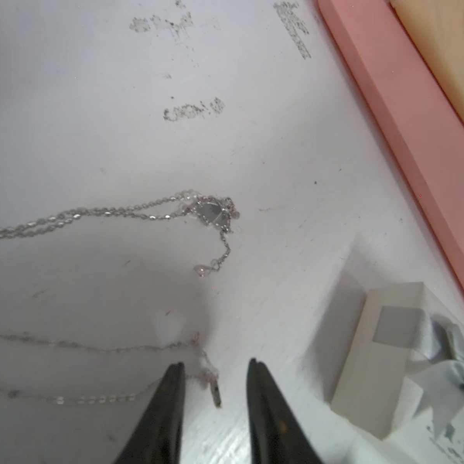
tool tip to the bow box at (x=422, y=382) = 10 cm
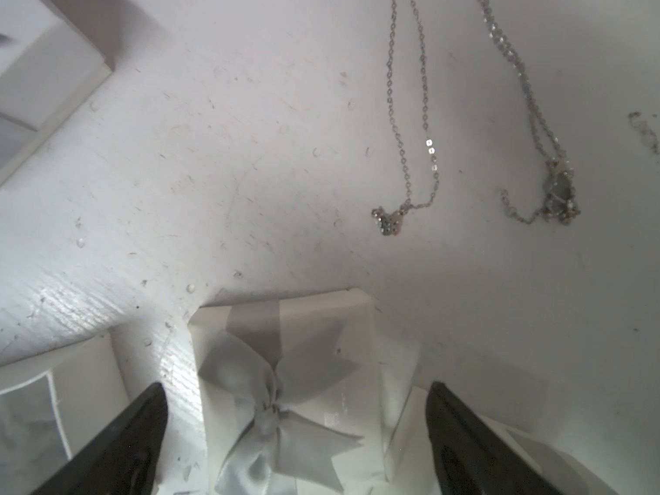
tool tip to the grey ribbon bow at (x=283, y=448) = 3 cm
